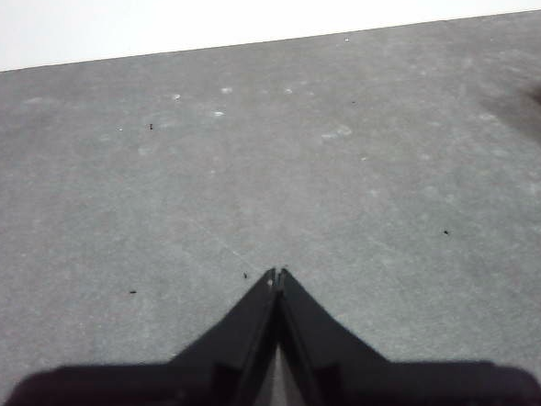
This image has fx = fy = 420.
> What distance separates pixel 90,280 from the camera? No need to be exact. Reply in plain English.
It's about 286 mm away.
> Depth of pixel 24,5 from the viewer? No need to be exact. Reply in plain English.
The camera is 622 mm from pixel 24,5.
> How much is the distance from pixel 424,87 to pixel 38,220? No need to be exact. Reply in plain English.
Estimated: 449 mm.
